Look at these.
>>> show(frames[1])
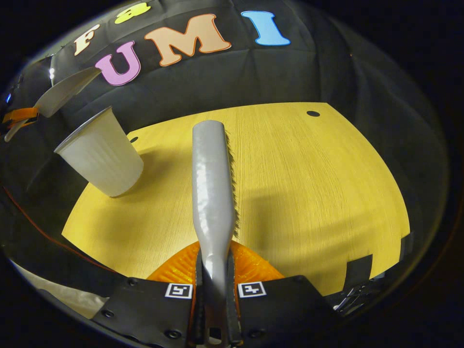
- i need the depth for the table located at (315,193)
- Around 26 cm.
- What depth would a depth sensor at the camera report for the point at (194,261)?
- The depth is 9 cm.
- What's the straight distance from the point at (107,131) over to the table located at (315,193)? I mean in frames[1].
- Straight line: 43 cm.
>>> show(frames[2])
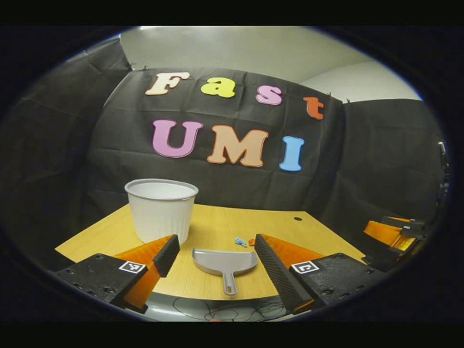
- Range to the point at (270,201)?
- 82 cm.
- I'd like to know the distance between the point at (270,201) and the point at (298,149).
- That's roughly 36 cm.
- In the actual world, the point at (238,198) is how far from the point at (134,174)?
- Just about 59 cm.
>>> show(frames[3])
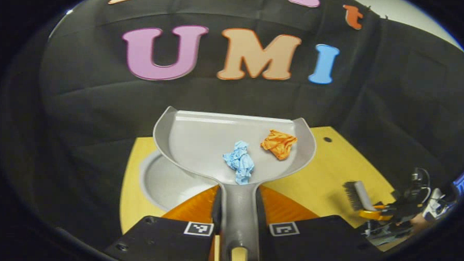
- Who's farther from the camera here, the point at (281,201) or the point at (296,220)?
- The more distant is the point at (281,201).
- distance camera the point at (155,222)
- The point at (155,222) sits about 7 cm away.
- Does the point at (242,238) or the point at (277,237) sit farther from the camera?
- the point at (242,238)
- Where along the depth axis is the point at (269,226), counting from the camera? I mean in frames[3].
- The camera is 7 cm from the point at (269,226).
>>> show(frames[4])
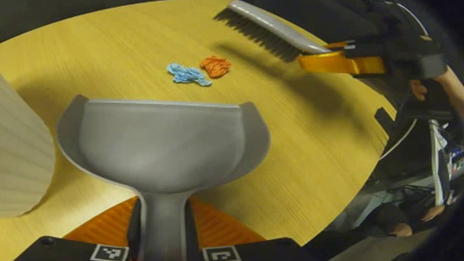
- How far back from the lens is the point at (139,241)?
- Its depth is about 9 cm.
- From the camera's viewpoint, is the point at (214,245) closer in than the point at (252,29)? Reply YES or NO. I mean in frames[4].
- YES.
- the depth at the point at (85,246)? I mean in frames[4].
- That's 6 cm.
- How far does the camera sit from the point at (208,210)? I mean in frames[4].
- It's roughly 12 cm from the lens.
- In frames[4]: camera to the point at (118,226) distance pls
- It's about 8 cm away.
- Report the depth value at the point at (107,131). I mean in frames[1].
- That's 25 cm.
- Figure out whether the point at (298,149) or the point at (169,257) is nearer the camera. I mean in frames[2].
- It looks like the point at (169,257) is nearer.
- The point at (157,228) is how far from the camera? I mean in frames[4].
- Approximately 10 cm.
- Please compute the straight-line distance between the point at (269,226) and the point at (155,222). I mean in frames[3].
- About 6 cm, straight-line.
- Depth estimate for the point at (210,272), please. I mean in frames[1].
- It's about 9 cm away.
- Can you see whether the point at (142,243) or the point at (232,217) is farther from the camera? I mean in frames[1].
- The more distant is the point at (142,243).
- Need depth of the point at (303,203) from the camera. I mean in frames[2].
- The point at (303,203) sits about 83 cm away.
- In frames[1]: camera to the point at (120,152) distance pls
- It's 29 cm away.
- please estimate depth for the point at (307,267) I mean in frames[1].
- The point at (307,267) sits about 17 cm away.
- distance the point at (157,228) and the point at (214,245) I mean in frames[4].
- Best guess: 4 cm.
